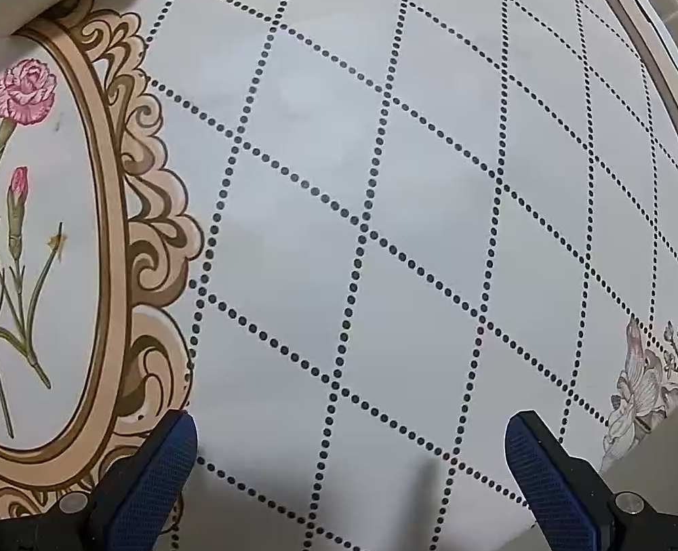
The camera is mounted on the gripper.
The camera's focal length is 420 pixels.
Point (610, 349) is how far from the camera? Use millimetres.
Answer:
182 mm
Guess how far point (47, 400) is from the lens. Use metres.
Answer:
0.14 m
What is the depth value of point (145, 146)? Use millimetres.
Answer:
157 mm
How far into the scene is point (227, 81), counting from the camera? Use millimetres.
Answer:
165 mm
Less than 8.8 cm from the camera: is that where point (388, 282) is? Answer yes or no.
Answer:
No
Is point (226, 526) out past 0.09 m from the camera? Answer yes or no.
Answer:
Yes
